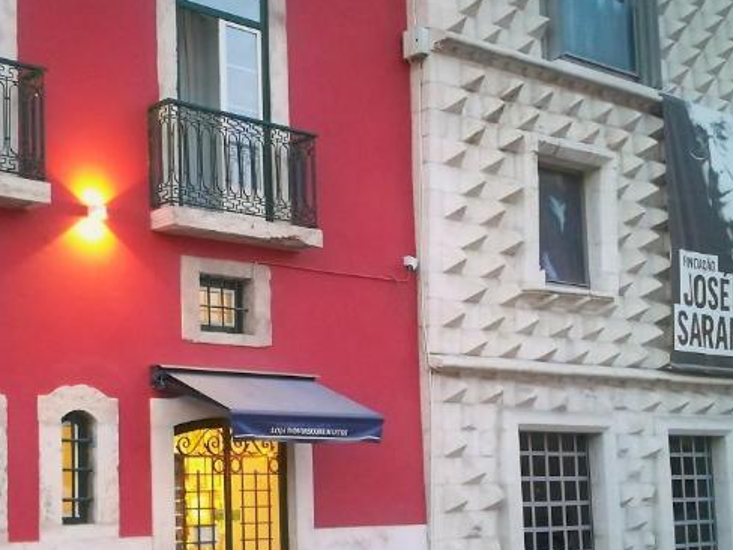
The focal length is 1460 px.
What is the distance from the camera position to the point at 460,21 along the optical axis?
16.3 m

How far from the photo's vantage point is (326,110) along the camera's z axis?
49.7 ft

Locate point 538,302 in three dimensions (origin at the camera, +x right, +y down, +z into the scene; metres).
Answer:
(1.95, 0.32, 17.00)

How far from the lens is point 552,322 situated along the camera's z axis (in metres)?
17.2

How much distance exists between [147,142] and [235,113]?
1.14 meters

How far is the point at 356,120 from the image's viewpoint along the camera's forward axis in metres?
15.4

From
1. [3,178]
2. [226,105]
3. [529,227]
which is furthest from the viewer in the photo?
[529,227]

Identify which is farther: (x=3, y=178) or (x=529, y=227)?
(x=529, y=227)

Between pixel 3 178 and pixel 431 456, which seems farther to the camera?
pixel 431 456

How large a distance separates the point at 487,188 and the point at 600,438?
3427mm

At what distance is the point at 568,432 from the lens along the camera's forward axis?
17397 millimetres

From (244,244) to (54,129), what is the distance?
2311mm

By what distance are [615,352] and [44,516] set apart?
8337 millimetres

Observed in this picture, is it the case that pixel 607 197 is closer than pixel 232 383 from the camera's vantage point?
No

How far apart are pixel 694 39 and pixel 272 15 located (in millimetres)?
7501

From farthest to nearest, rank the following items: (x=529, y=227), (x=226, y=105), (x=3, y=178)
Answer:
(x=529, y=227)
(x=226, y=105)
(x=3, y=178)

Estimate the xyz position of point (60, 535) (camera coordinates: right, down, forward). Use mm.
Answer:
(-2555, 2187, 12073)

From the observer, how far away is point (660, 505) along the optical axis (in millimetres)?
18100

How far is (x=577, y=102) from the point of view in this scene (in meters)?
17.8

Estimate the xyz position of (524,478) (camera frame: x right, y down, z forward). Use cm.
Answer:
(177, 229, 1671)

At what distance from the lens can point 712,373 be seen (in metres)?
19.4

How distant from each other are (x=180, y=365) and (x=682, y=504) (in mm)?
8318

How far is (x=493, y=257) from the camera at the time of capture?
54.0 ft
